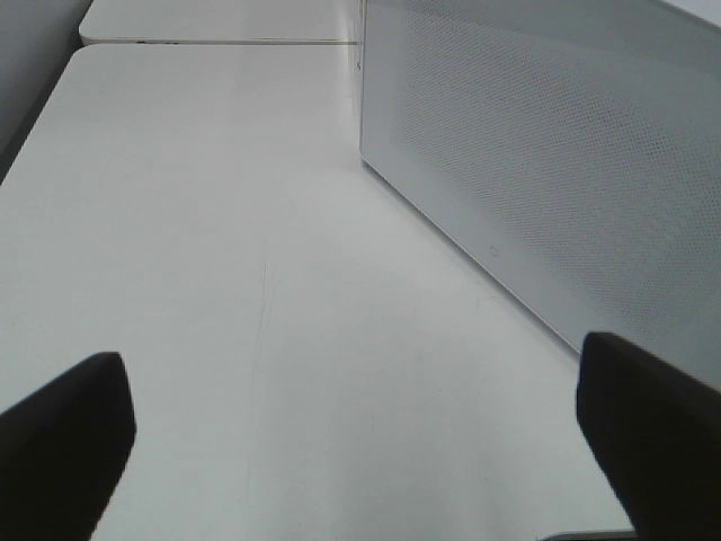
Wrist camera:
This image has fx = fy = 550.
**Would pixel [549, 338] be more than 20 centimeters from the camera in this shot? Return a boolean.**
true

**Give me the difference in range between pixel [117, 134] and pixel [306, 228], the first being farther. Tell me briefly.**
By about 8.6 centimeters.

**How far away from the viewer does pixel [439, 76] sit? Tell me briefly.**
40.0 centimeters.

